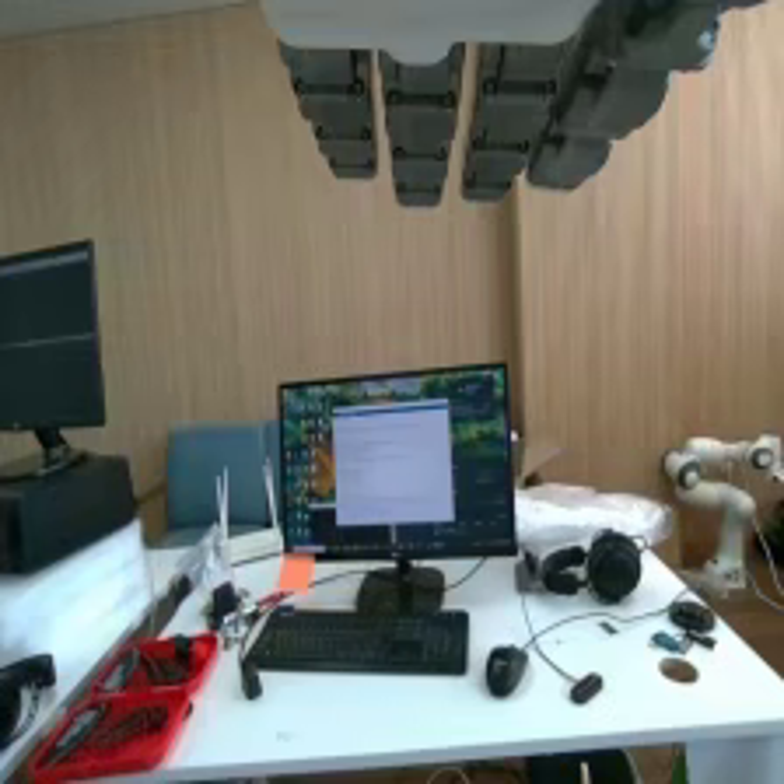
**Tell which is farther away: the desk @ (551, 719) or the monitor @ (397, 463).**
monitor

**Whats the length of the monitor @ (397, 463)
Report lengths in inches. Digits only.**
21.6

